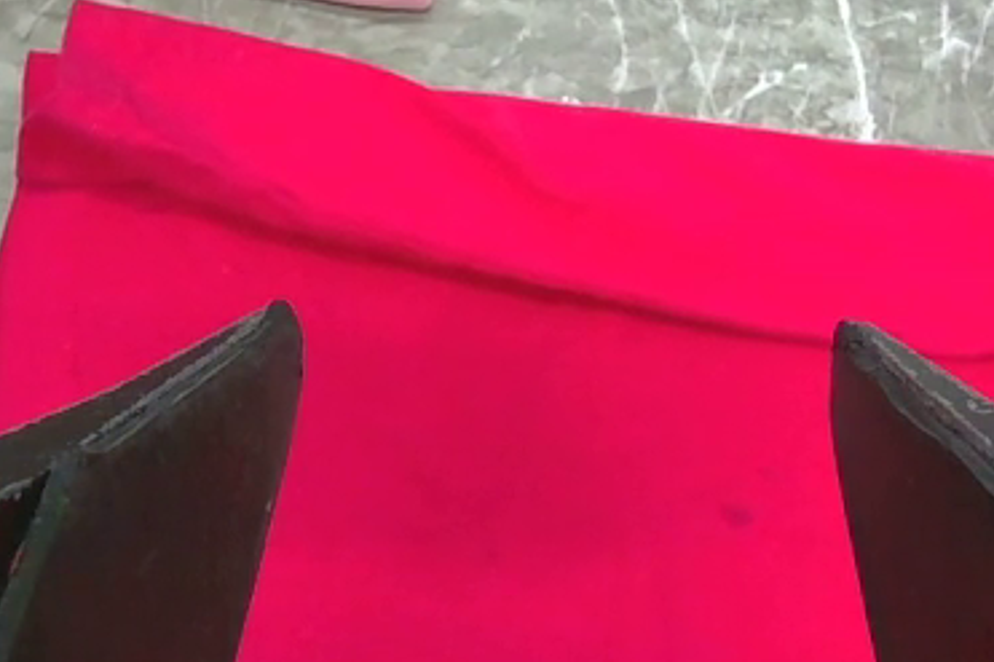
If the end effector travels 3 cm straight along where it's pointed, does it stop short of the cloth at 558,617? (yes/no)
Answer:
Yes.
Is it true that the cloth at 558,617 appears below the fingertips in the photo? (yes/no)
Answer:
Yes.
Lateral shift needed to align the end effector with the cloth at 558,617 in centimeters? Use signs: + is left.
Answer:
+1.0
